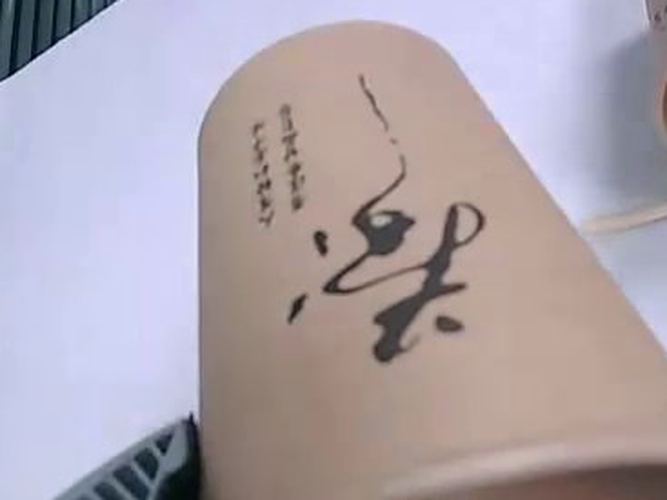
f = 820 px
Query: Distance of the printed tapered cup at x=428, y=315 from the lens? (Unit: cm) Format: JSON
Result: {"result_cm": 10.3}
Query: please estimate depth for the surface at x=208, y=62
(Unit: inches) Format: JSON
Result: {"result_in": 18.0}
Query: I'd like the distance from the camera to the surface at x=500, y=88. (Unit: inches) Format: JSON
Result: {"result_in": 13.5}
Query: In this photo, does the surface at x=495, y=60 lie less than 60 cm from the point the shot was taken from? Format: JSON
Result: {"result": true}
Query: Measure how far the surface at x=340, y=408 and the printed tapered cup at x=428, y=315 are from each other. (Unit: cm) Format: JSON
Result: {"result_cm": 1.6}
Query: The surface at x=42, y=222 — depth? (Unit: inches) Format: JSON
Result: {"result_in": 19.4}
